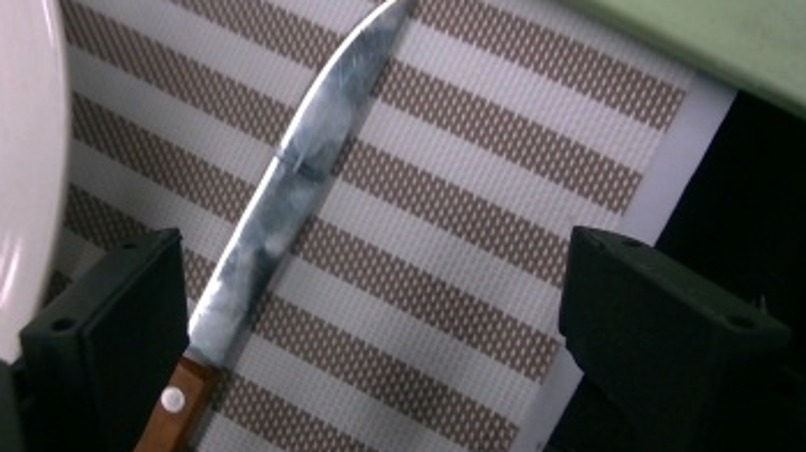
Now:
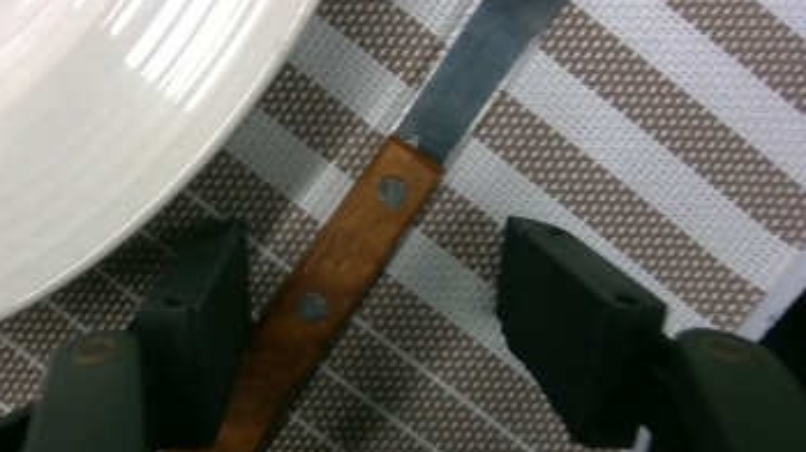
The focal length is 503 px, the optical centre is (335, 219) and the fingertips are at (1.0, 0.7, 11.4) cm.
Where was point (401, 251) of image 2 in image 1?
[209, 434]
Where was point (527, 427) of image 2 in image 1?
out of view
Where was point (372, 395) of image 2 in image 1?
out of view
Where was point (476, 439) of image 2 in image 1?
out of view
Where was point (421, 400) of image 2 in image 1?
out of view
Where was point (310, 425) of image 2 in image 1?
out of view
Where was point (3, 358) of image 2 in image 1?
out of view
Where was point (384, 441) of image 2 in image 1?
out of view
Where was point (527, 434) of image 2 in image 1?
out of view
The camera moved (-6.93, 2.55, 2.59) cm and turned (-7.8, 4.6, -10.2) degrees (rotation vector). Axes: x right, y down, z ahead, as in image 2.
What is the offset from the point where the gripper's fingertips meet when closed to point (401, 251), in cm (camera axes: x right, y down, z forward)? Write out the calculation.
Same point in image 1: (209, 434)
Lens distortion: small
Without the rotation = (209, 434) rotated by (7.8, -4.6, 10.2) degrees = (142, 333)
Disparity in x = 142 - 401 = -259 px
Pixels from centre = 142 - 335 = -193 px
Depth = (focal length * move right - pixels from centre * move ahead) / disparity = (503 * (-6.93) - (-193) * 2.59) / (-259) = (-3485.79 - (-499.87)) / (-259) = -2985.92 / (-259) = 11.5 cm
Right of the camera = (x - centre x) * depth / focal length = (401 - 335) * 11.5 / 503 = 1.5 cm
Down from the camera = (y - centre y) * depth / focal length = (251 - 219) * 11.5 / 503 = 0.7 cm
From the fingertips = (right, down, depth) - fingertips = (1.5, 0.7, 11.5) - (1.0, 0.7, 11.4) = (0.5, 0.0, 0.1) cm
Between the fingers? yes
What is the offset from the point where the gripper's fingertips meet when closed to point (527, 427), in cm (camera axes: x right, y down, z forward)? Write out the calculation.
Same point in image 1: out of view, so can't triangulate
Estimated depth ≈ 11.9 cm
Right of the camera = (x - centre x) * depth / focal length = (527 - 335) * 11.9 / 503 = 4.5 cm
Down from the camera = (y - centre y) * depth / focal length = (427 - 219) * 11.9 / 503 = 4.9 cm
From the fingertips = (right, down, depth) - fingertips = (4.5, 4.9, 11.9) - (1.0, 0.7, 11.4) = (3.5, 4.2, 0.5) cm
Between the fingers? no
